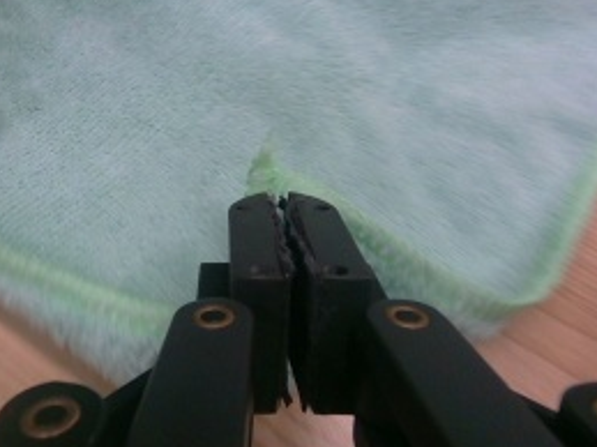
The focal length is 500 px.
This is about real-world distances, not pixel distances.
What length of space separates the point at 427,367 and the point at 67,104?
0.466 feet

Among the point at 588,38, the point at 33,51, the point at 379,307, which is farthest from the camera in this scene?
the point at 588,38

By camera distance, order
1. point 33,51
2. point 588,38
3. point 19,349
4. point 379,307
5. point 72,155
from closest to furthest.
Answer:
point 379,307
point 19,349
point 72,155
point 33,51
point 588,38

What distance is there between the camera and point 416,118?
0.164 meters

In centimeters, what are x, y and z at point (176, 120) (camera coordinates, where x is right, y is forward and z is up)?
(-3.9, 15.6, 3.3)

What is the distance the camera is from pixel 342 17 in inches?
7.36

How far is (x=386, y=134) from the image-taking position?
6.28 inches

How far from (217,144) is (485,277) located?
0.084m

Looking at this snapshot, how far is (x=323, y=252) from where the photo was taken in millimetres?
82

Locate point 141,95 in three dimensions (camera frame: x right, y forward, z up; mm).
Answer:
(-52, 160, 43)

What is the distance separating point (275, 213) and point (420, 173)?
0.067m

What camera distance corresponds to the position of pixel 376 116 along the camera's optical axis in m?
0.163

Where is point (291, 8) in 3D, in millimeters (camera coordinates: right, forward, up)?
(-3, 188, 82)

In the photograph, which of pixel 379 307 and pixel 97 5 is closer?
pixel 379 307

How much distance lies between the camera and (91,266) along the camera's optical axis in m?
0.129

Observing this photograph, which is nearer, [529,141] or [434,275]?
[434,275]

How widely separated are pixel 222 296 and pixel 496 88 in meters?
0.131

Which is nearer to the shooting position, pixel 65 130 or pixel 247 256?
pixel 247 256

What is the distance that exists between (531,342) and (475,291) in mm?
19

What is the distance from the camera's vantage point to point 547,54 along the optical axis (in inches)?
7.22

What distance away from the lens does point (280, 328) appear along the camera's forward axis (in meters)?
0.078

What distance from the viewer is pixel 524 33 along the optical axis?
0.188 m

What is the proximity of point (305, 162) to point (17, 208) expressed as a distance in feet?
0.280
